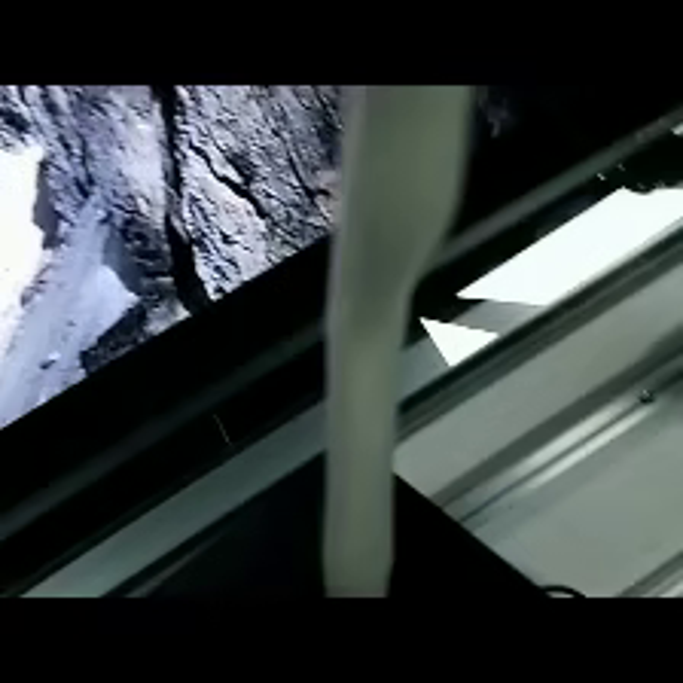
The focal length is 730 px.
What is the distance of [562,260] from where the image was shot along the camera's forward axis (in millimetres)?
439

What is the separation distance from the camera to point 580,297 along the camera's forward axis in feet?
1.46

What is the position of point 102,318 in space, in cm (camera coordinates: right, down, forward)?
(-12.1, -2.1, 40.0)

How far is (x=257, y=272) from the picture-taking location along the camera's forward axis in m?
0.41

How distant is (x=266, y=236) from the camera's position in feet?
1.35

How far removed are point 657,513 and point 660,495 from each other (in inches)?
0.48

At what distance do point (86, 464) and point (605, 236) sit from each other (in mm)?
329

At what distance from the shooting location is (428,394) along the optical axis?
0.43 metres

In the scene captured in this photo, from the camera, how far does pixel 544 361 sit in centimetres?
44.4

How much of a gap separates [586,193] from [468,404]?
0.14 meters

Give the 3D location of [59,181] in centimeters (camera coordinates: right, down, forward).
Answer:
(-14.0, -9.3, 38.8)

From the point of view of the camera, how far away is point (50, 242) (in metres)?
0.39

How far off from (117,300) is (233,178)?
0.303ft

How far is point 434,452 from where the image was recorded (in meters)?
0.44

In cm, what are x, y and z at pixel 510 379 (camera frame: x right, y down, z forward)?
(11.3, 1.4, 44.1)

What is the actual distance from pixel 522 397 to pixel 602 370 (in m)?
0.05

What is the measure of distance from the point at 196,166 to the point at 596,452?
296 millimetres

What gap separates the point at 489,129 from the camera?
42.4cm
